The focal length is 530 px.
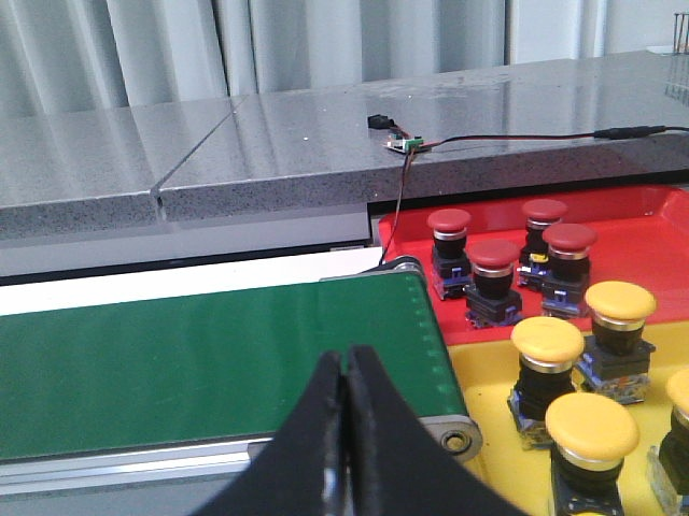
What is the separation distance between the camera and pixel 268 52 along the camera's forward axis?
43.79 inches

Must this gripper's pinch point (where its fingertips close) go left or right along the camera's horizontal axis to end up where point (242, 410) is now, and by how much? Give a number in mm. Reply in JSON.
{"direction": "left", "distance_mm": 55}

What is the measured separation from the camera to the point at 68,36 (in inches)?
44.26

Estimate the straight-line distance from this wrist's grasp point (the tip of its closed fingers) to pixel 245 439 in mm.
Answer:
168

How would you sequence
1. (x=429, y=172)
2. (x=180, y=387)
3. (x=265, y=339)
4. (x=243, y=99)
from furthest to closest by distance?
(x=243, y=99) > (x=429, y=172) > (x=265, y=339) > (x=180, y=387)

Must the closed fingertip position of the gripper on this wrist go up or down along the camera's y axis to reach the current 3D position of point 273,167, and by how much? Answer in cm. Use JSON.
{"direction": "up", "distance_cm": 12.0}

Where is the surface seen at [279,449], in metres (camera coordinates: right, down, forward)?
(-0.009, 0.029, 0.077)

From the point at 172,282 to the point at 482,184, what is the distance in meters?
0.349

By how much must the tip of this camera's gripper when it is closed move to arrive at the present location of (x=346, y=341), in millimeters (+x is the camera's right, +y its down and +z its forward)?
(0, 27, 210)

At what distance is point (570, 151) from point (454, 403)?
0.373 m

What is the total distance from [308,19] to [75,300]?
0.812 meters

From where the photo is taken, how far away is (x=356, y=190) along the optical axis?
1.844 feet

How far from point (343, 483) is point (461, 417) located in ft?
0.604

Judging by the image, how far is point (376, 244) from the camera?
607 millimetres

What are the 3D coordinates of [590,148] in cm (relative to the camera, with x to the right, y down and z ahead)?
(25.4, -9.9, 54.4)

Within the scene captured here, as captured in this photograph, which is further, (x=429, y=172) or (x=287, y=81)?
(x=287, y=81)

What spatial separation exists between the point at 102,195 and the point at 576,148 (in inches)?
19.41

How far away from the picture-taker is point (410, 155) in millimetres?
563

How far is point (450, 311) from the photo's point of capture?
461 mm

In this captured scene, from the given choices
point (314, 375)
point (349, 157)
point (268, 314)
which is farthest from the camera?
point (349, 157)

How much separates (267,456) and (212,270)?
20.96 inches

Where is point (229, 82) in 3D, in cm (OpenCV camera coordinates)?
(-23.8, -35.0, 113.7)

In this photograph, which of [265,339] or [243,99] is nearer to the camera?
[265,339]

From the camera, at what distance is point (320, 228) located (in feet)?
1.958

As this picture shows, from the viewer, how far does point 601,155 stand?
1.797ft

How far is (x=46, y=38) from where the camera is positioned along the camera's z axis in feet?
3.652
